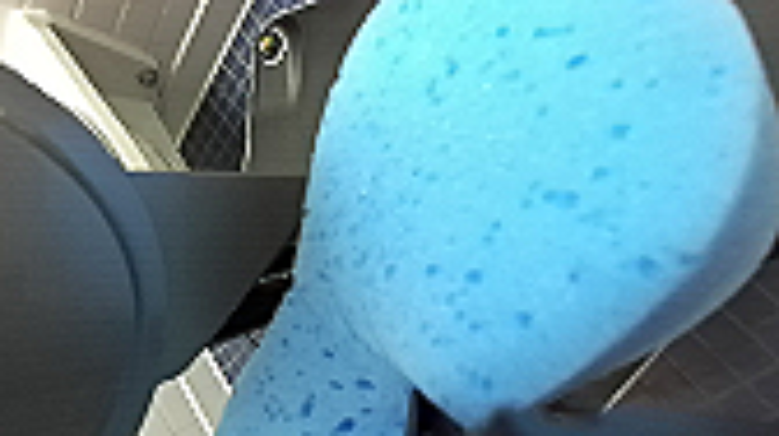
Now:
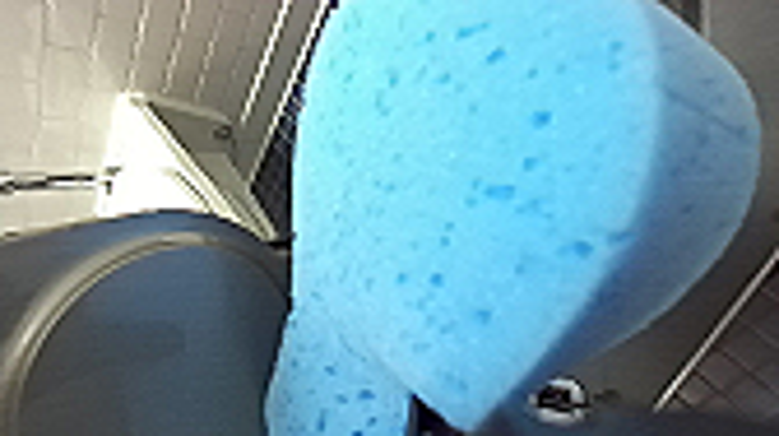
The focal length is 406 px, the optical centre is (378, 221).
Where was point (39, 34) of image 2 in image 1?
out of view
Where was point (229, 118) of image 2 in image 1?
[157, 61]
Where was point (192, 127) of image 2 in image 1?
[107, 64]
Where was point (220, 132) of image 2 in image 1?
[144, 75]
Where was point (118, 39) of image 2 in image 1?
out of view
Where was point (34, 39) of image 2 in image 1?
out of view
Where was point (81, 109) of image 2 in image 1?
out of view
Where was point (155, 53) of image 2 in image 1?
out of view
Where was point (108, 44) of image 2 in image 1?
out of view
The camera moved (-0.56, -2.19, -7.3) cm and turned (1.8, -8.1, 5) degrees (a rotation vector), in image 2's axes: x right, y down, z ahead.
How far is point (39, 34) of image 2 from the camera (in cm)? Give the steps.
Same point in image 1: out of view, so can't triangulate
Depth by eye ≈ 77.5 cm
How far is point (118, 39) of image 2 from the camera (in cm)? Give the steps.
Same point in image 1: out of view, so can't triangulate
Depth by eye ≈ 85.1 cm
